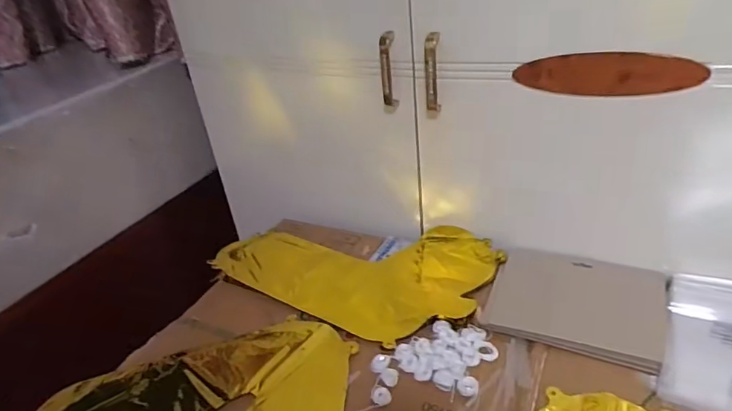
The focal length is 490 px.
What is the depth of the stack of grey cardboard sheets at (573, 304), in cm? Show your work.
Edges: (492, 283), (667, 332)
Physical size: about 23.1 cm
Size in pixels = sqrt((667 - 492)^2 + (332 - 283)^2) = 182 px
Depth = focal length * physical size / size in pixels = 490 * 23.1 / 182 = 62.2 cm
